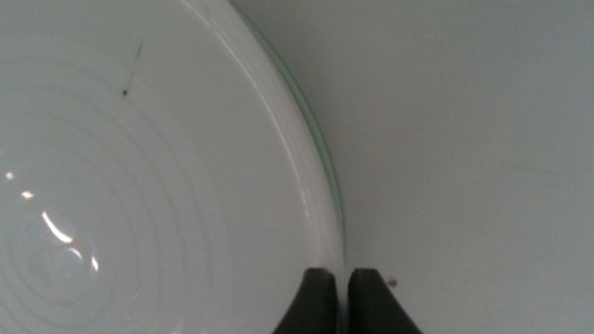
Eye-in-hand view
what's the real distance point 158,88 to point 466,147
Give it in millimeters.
Somewhere around 93 mm.
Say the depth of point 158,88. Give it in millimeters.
147 mm from the camera.
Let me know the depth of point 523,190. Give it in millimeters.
Around 169 mm.
